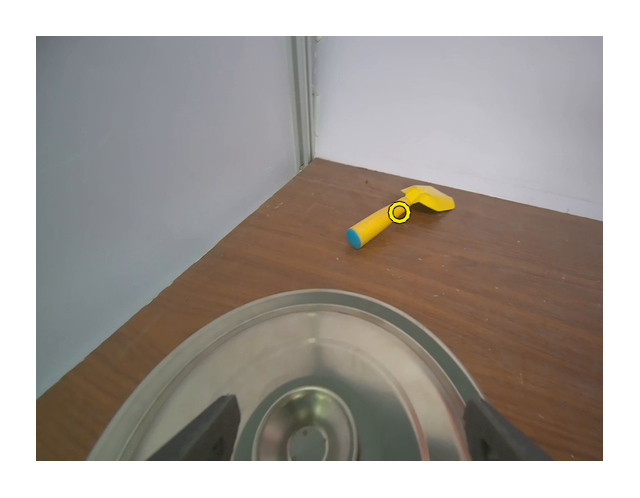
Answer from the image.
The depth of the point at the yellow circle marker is 36.9 cm.
